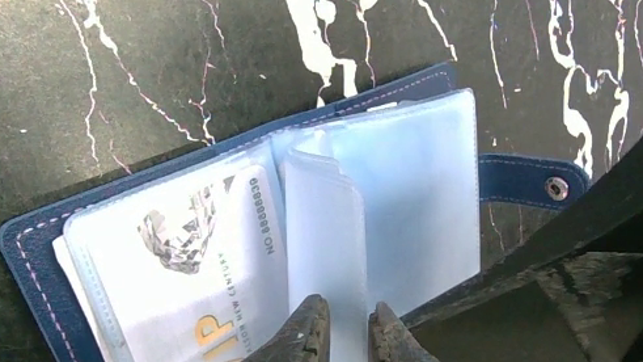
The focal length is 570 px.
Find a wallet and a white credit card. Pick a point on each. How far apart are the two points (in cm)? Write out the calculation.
Wallet: pixel (321, 206), depth ≈ 15.5 cm
White credit card: pixel (178, 259), depth ≈ 15.3 cm
Offset in the image plane ≈ 4.1 cm
Depth offset = 15.5 - 15.3 = 0.2 cm
Straight-line distance = √(offset in the image plane² + depth offset²) = √(4.1² + 0.2²) = 4.1 cm
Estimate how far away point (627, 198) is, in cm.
13.2
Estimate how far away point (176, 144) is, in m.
0.16
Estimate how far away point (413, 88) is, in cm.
20.6
